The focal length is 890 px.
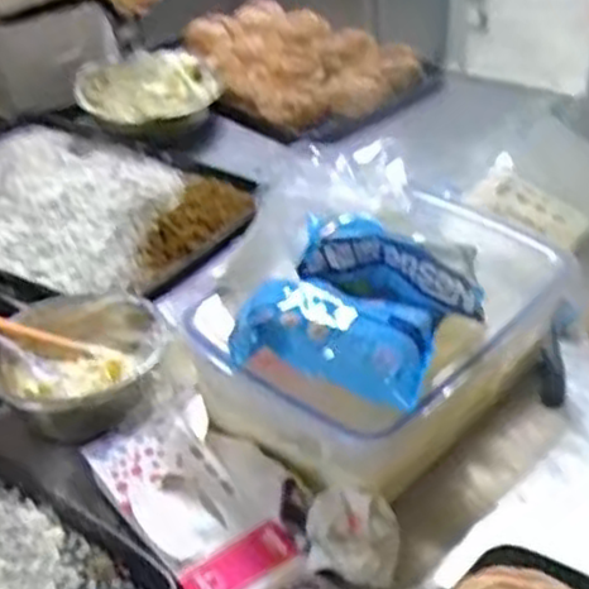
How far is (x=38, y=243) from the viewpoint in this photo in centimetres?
132.3

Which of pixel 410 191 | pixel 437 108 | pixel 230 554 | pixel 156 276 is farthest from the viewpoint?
pixel 437 108

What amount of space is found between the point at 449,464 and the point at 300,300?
27.3 cm

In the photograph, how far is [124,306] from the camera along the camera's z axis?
3.677 feet

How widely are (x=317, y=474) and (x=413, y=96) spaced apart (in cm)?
98.3

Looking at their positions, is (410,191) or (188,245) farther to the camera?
(188,245)

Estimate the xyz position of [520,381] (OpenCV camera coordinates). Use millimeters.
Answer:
(267, 102, 1039)

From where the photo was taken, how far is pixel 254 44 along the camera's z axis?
1.896 meters

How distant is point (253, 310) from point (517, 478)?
14.15 inches

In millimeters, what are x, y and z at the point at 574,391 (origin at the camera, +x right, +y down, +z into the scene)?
(335, 116, 1050)

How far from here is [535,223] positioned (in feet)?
3.889

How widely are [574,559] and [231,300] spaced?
18.45 inches

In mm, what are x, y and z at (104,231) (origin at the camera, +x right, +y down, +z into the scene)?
(-284, -93, 1349)

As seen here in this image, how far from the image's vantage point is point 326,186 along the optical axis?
1.074 m

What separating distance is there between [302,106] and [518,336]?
0.787 m

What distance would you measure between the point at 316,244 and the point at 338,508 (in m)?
0.267

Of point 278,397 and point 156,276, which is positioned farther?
point 156,276

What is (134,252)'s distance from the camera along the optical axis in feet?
4.384

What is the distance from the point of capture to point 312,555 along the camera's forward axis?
0.831m

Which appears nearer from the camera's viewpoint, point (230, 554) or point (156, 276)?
point (230, 554)

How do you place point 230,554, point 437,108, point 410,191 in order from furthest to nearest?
1. point 437,108
2. point 410,191
3. point 230,554

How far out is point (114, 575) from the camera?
86.5 centimetres

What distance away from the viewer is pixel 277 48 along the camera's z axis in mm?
1944
